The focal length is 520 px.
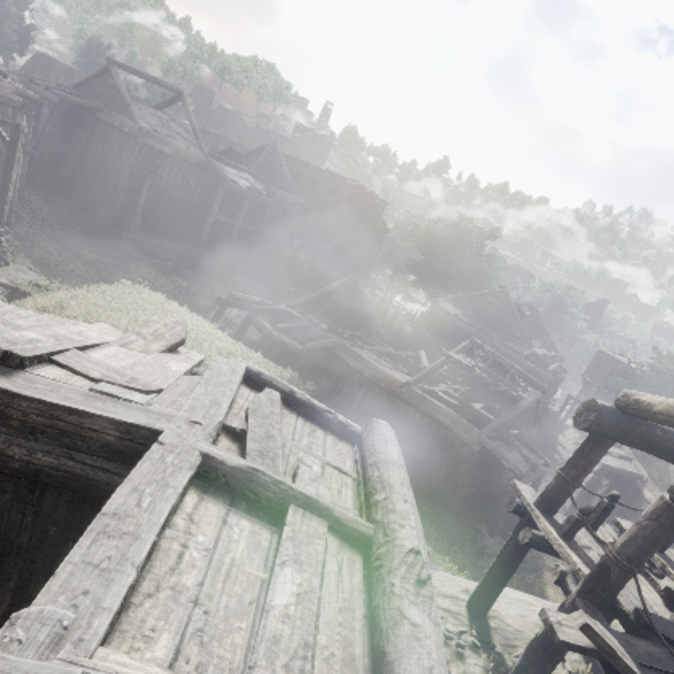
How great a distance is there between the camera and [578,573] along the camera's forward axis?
6.91m

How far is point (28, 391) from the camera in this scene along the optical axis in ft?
14.9

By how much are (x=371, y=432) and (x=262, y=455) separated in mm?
1873

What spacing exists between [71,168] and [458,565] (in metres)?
33.5

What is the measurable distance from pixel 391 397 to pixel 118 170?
22126 millimetres

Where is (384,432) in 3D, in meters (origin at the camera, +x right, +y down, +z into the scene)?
(0.63, 1.24, 6.50)

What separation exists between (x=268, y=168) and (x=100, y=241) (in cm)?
1783

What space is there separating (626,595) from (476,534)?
1497 cm

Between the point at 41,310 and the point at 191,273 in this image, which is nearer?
the point at 41,310

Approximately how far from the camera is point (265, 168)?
46.3 meters

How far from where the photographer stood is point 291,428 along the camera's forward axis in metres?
6.22

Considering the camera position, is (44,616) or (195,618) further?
(195,618)

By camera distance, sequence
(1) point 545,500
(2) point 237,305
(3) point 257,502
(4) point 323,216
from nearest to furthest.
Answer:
(3) point 257,502 → (1) point 545,500 → (2) point 237,305 → (4) point 323,216

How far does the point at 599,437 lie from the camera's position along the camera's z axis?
817 cm

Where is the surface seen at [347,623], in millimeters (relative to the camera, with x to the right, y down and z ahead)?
(90, 2160, 3790)

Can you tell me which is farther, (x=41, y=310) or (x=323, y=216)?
(x=323, y=216)

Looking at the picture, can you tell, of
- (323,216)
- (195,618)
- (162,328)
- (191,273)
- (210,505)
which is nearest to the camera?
(195,618)

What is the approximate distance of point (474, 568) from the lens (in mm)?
18968

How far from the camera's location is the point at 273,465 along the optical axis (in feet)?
16.7

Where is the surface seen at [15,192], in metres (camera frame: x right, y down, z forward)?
(-13.92, -6.24, 24.77)

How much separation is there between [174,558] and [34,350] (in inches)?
103

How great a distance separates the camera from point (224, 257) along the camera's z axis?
38.1m

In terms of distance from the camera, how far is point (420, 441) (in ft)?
78.5
